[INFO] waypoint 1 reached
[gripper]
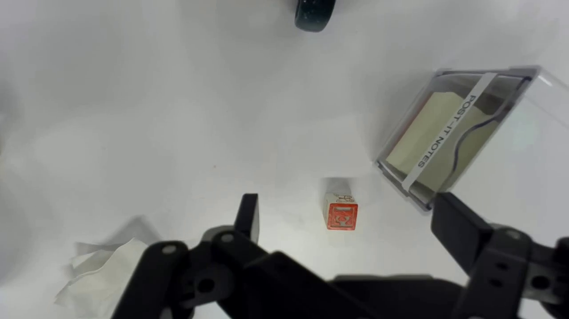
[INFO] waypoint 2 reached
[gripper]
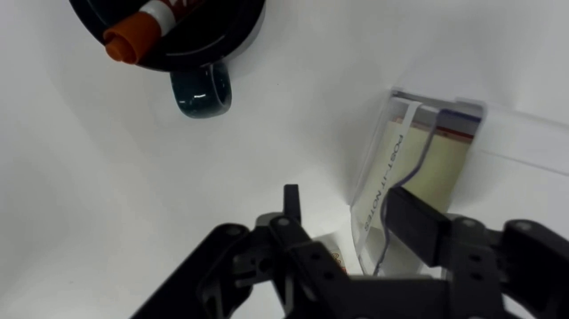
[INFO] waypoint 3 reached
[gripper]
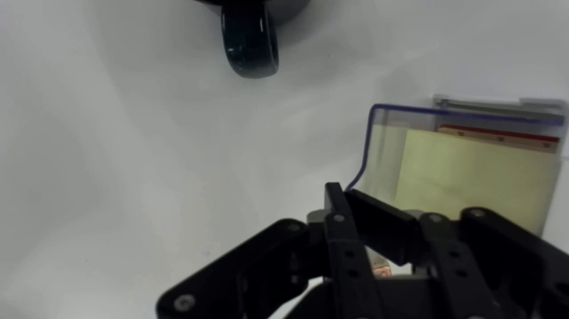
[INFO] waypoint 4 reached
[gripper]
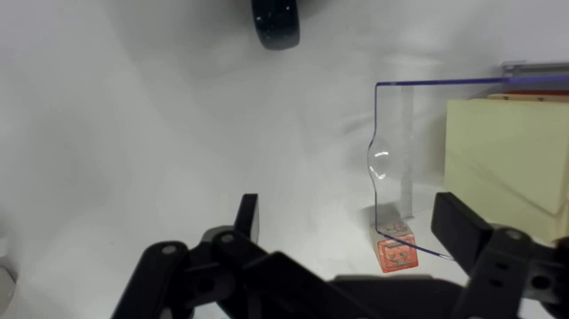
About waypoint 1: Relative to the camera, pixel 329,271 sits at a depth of 39.5 cm.
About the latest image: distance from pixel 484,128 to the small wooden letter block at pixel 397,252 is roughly 11.6 cm
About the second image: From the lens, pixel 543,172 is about 15.9 cm away.
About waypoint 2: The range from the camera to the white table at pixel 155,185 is 29.7 cm.
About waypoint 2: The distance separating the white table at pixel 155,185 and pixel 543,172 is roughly 28.2 cm.
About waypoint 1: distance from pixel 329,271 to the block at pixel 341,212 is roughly 10.1 cm
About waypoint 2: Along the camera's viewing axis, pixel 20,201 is 29.7 cm out.
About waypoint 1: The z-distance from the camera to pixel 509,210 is 22.2 cm.
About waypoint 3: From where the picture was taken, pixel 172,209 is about 28.6 cm away.
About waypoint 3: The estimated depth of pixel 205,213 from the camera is 28.6 cm.
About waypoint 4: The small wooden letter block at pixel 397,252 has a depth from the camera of 26.4 cm.
